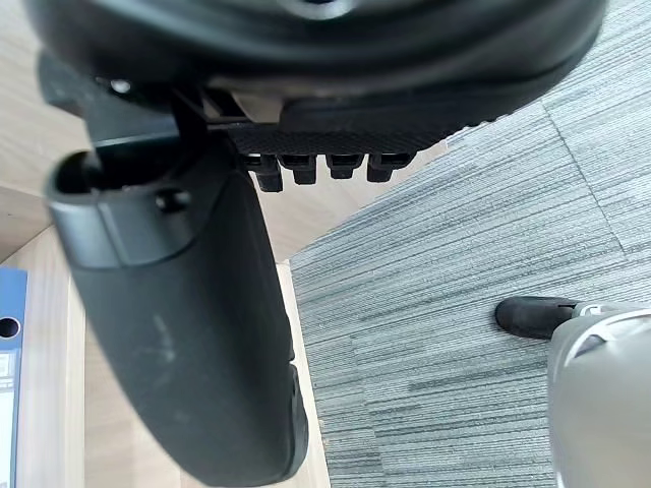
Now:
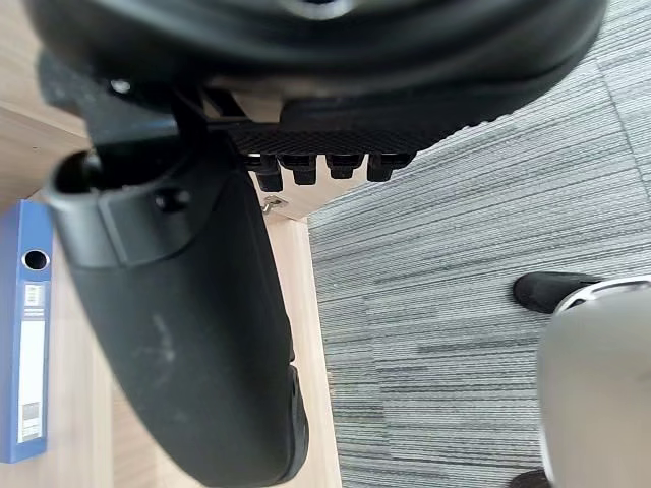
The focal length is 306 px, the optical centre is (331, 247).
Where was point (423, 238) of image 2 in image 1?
[403, 273]
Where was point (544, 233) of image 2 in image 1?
[516, 261]
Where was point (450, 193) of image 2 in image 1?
[423, 229]
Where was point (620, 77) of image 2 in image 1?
[565, 115]
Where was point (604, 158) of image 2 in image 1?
[561, 187]
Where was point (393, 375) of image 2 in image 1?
[386, 417]
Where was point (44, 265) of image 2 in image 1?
[15, 332]
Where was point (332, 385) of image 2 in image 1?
[325, 434]
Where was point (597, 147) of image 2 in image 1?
[553, 179]
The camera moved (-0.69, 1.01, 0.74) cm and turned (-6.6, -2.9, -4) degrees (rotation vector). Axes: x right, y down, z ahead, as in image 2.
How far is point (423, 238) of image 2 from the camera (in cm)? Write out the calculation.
In image 1: (403, 273)
Lens distortion: small
Corrected for the turn = (403, 273) rotated by (6.6, 2.9, 4) degrees = (418, 243)
Disparity in x = 418 − 423 = -5 px, too small to triangulate
Depth ≈ 61.5 cm
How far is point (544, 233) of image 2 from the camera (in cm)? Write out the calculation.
In image 1: (516, 261)
Lens distortion: small
Corrected for the turn = (516, 261) rotated by (6.6, 2.9, 4) degrees = (537, 239)
Disparity in x = 537 − 544 = -7 px, too small to triangulate
Depth ≈ 51.7 cm
